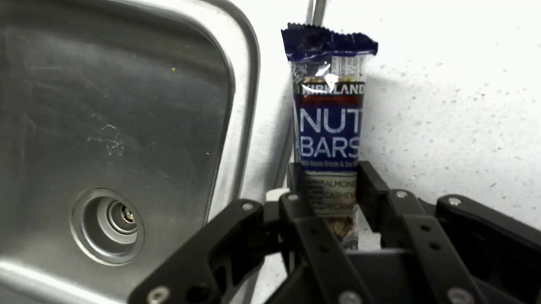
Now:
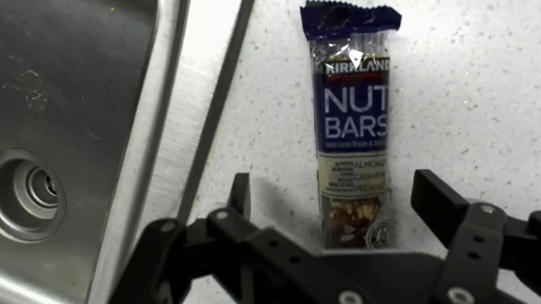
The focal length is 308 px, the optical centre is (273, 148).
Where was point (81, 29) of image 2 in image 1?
[148, 87]
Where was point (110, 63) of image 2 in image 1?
[174, 112]
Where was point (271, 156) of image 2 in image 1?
hidden
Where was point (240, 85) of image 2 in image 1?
hidden
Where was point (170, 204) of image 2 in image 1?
hidden
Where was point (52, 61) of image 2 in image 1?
[126, 115]
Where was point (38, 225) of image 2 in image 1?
[122, 250]
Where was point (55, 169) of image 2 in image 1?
[132, 202]
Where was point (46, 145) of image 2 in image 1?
[125, 184]
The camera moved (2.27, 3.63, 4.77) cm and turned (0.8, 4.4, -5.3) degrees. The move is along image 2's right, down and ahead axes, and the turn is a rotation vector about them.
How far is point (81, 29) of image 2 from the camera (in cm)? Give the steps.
Match in image 1: (148, 87)
Lens distortion: small
With the camera's turn undone = (148, 87) rotated by (-0.8, -4.4, 5.3) degrees = (126, 77)
Shift in y = 77 − 29 = 48 px
Pixels from centre = 77 − 148 = -71 px
Depth = (focal length × move down − pixels from centre × move ahead) / shift = (308 × 3.63 − (-71) × 4.77) / 48 = (1118.04 − (-338.67)) / 48 = 1456.71 / 48 = 30.3 cm
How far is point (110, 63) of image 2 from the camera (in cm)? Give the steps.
Match in image 1: (174, 112)
Lens distortion: small
With the camera's turn undone = (174, 112) rotated by (-0.8, -4.4, 5.3) degrees = (151, 105)
Shift in y = 105 − 63 = 42 px
Pixels from centre = 105 − 148 = -43 px
Depth = (focal length × move down − pixels from centre × move ahead) / shift = (308 × 3.63 − (-43) × 4.77) / 42 = (1118.04 − (-205.11)) / 42 = 1323.15 / 42 = 31.5 cm
